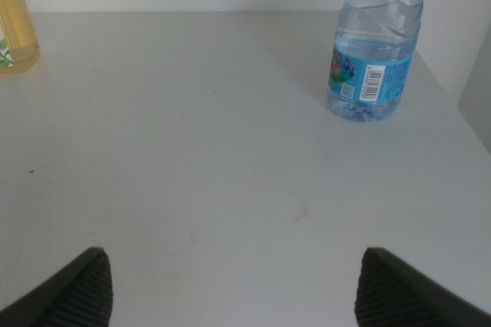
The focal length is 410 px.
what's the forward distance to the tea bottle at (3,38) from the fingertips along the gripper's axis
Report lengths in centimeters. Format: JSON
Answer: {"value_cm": 33.3}
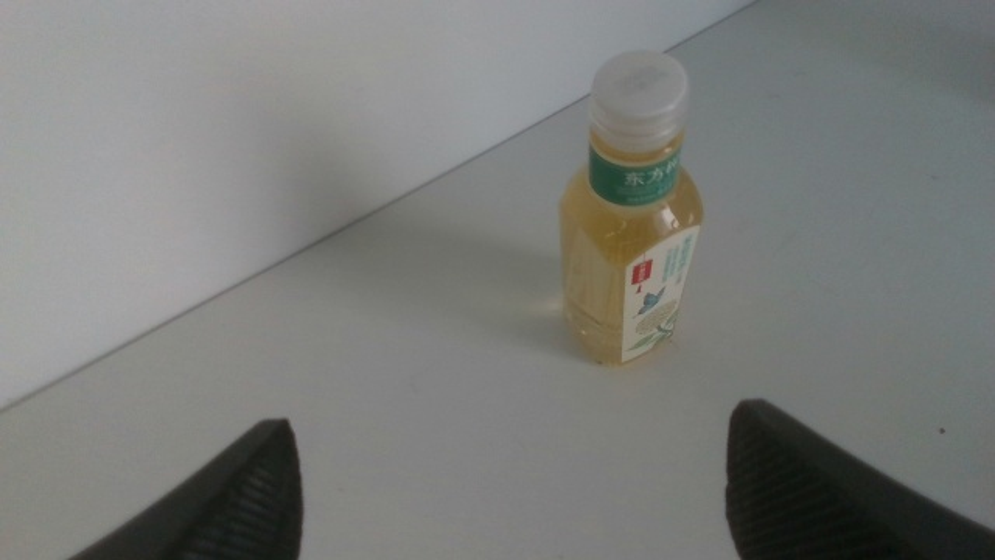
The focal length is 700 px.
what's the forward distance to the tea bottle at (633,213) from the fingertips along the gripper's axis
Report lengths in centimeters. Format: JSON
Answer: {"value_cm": 21.4}
